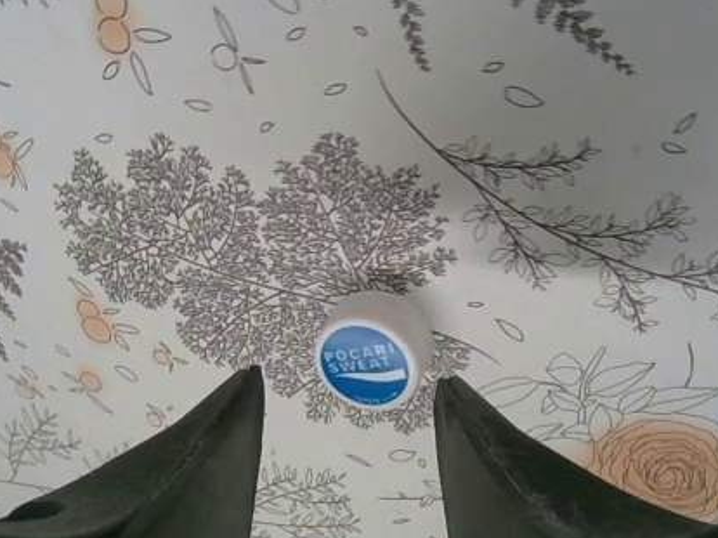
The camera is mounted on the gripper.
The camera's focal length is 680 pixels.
Would you mind estimating how wide the whitish bottle cap is? Give it in cm. A rough figure will do. Write numbers in words.
three centimetres
Checking: how far is the whitish bottle cap from my camera right now? Give it in cm. A rough figure will do. Write numbers in words.
eighteen centimetres
